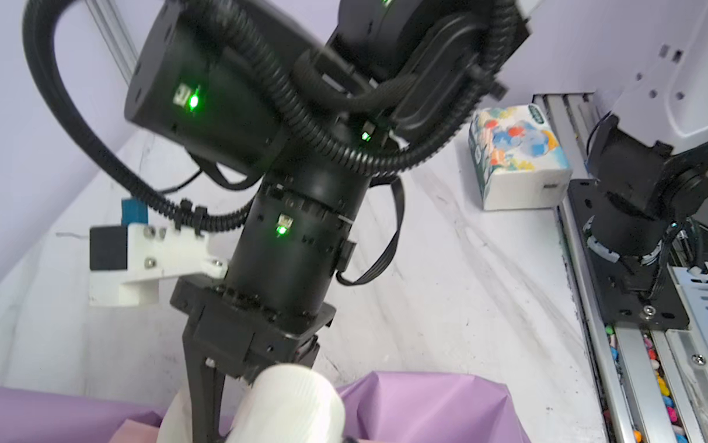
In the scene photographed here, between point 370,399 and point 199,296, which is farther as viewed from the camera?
point 370,399

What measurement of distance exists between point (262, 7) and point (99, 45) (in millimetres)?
703

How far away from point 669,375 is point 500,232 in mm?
200

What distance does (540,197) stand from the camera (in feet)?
1.598

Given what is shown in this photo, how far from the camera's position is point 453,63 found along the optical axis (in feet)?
0.560

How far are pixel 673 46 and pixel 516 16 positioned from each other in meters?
0.213

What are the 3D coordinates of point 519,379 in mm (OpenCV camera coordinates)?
(149, 134, 358)

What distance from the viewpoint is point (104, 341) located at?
1.400ft

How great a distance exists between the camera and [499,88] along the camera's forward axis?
0.182 metres

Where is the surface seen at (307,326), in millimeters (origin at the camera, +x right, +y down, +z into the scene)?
(-23, 48, 191)

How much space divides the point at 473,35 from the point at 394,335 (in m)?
0.295

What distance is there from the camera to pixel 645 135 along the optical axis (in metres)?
0.333

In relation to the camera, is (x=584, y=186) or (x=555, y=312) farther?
(x=584, y=186)

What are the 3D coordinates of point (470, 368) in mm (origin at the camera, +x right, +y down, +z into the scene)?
(108, 129, 369)

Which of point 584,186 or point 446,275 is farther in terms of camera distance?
point 584,186

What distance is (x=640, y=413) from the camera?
1.095 ft

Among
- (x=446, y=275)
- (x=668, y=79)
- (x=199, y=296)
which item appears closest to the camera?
(x=199, y=296)

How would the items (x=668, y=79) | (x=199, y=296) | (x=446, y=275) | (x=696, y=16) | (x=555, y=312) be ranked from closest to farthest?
(x=199, y=296), (x=696, y=16), (x=668, y=79), (x=555, y=312), (x=446, y=275)

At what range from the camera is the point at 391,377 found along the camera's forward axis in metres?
0.308

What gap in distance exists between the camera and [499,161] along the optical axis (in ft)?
1.566

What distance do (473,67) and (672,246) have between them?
405 mm

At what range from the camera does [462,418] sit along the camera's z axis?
0.973 feet
